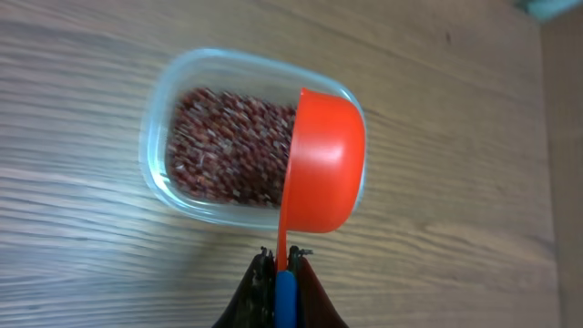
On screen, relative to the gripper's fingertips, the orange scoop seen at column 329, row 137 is higher.
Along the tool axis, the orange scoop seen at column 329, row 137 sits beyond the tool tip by 3.0 cm.
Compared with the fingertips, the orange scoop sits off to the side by 1.5 cm to the right.
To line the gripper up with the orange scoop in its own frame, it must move 3.5 cm up.
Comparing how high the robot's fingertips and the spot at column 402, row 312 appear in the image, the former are higher.
